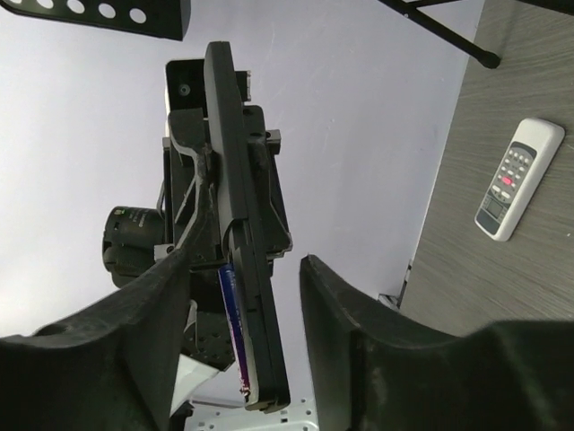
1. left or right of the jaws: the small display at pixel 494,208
Going by the photo, right.
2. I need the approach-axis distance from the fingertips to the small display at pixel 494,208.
20.7 cm along the approach axis.
